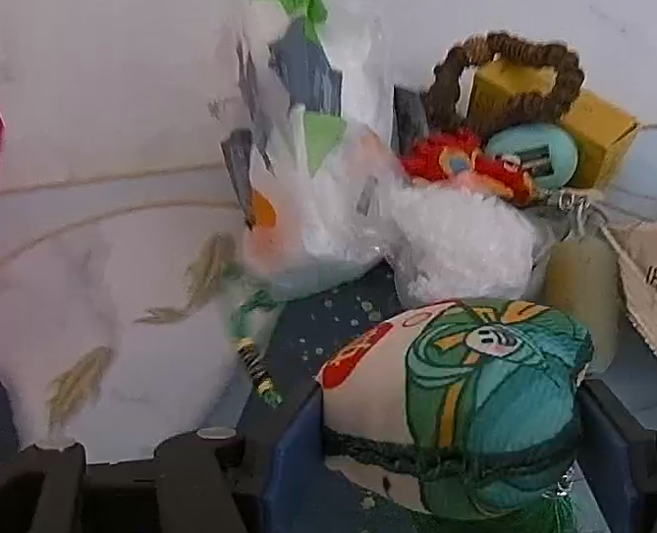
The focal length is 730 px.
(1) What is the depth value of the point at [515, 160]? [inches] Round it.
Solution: I'd say 11 in.
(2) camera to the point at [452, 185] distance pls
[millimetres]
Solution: Approximately 273 mm.
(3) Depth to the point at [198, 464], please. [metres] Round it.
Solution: 0.10 m, roughly.
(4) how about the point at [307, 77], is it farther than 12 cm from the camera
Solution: yes
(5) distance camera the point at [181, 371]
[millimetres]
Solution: 263 mm or so.
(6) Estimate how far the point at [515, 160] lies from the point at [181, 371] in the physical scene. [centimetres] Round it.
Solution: It comes to 15 cm.
